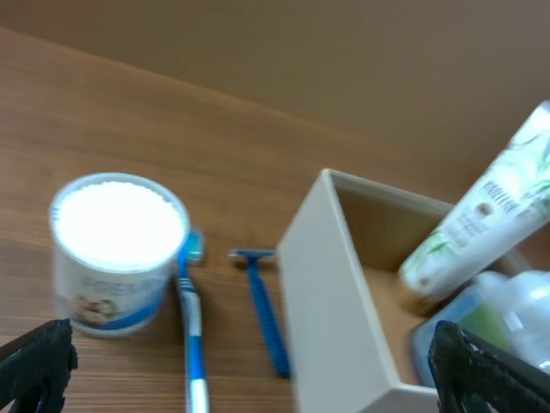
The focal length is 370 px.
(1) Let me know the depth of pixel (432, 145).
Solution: 74 centimeters
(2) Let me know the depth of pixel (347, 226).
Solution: 36 centimeters
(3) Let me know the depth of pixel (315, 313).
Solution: 27 centimeters
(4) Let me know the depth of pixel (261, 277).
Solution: 34 centimeters
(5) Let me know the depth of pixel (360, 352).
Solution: 21 centimeters
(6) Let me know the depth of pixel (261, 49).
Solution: 57 centimeters
